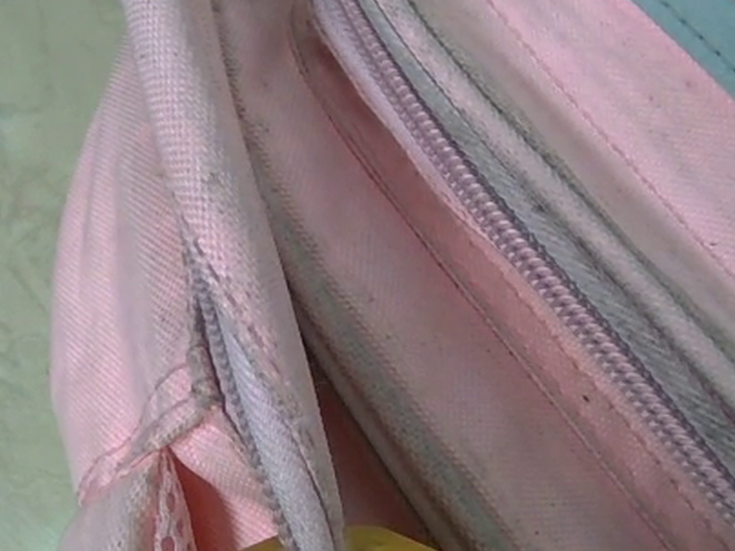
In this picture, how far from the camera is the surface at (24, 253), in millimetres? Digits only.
319
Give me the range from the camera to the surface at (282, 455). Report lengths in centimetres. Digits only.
7.4
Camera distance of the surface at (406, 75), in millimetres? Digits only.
133
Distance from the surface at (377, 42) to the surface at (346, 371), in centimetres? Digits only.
6.2
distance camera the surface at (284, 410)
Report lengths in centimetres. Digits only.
7.5
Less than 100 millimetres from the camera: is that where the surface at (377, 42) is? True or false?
False.
